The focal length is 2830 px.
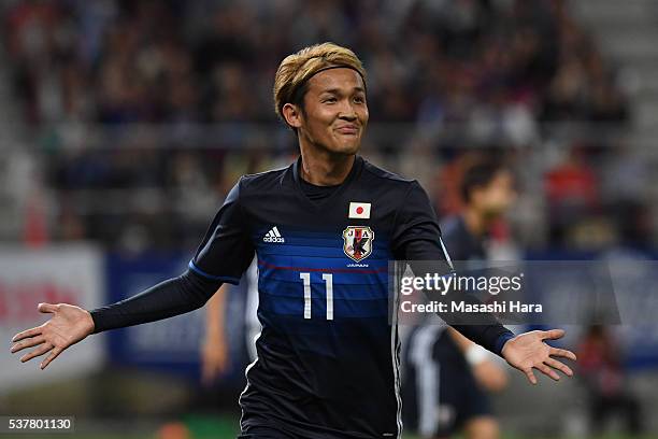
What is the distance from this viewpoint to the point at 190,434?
2625cm

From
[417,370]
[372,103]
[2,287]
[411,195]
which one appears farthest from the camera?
[372,103]

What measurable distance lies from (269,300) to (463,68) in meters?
25.4

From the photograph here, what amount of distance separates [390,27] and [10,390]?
1253 cm

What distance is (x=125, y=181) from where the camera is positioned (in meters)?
29.7

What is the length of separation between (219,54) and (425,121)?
3423mm

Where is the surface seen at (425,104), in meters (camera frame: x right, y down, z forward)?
(1.15, -1.37, 33.94)

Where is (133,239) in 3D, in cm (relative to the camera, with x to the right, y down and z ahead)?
(-201, 20, 2912)

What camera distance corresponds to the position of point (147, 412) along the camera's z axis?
1115 inches

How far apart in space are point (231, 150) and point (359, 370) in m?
19.9

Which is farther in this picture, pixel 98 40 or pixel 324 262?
pixel 98 40

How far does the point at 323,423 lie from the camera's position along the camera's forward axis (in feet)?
34.3

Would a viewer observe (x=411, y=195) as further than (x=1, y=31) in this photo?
No

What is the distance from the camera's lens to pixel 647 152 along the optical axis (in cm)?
3078

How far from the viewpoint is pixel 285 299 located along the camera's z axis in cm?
1059

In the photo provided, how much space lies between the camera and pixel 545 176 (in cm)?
2986

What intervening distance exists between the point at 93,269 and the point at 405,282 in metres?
17.9

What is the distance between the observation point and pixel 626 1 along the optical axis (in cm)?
4309

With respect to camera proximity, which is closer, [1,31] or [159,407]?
[159,407]

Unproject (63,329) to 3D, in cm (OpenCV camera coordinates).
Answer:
(-99, 41, 1054)

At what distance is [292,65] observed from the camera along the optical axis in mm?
10687

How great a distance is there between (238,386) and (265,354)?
15.1m

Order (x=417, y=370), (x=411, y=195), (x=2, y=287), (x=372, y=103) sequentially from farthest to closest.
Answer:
(x=372, y=103), (x=2, y=287), (x=417, y=370), (x=411, y=195)
